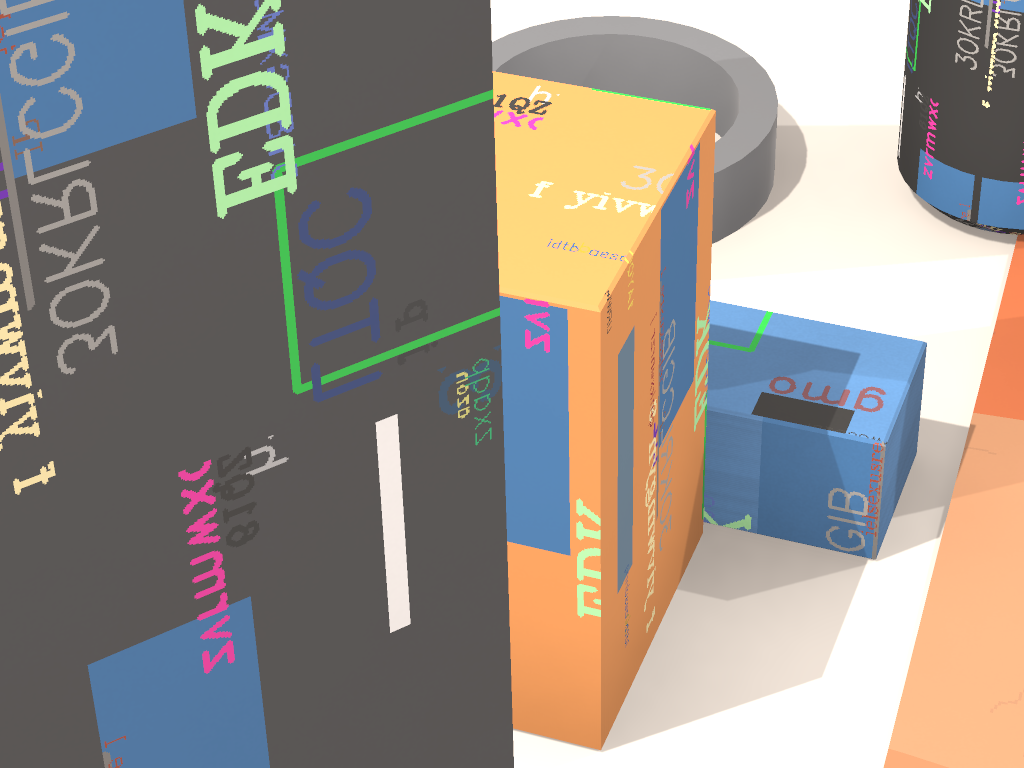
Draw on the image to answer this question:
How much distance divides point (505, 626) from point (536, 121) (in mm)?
168

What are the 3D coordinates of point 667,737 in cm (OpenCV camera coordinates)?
(3.5, 8.0, 58.7)

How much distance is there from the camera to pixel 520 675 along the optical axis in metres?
0.578

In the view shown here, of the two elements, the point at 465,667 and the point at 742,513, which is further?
the point at 742,513

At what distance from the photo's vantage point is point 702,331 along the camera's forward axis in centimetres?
59.7

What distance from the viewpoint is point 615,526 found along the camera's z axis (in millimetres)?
555

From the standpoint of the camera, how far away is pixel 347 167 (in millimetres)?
356

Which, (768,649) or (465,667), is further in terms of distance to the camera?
(768,649)

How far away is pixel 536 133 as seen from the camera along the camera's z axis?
559mm

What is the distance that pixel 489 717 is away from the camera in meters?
0.436

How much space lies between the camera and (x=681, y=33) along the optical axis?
31.00 inches

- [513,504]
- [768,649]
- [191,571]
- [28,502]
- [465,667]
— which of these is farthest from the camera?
[768,649]

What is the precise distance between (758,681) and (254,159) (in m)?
0.287

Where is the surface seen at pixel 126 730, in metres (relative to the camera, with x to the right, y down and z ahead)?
(-0.058, 0.052, 0.390)

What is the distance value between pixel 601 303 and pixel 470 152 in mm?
146

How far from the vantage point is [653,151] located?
0.553m

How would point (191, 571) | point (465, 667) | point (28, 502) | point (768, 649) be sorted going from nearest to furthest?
point (28, 502), point (191, 571), point (465, 667), point (768, 649)

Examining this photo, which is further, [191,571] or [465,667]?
[465,667]

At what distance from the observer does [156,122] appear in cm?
33.5

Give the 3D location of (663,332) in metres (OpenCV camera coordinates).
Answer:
(0.033, -0.011, 0.561)

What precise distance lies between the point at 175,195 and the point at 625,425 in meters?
0.217

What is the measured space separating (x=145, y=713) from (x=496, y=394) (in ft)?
0.235
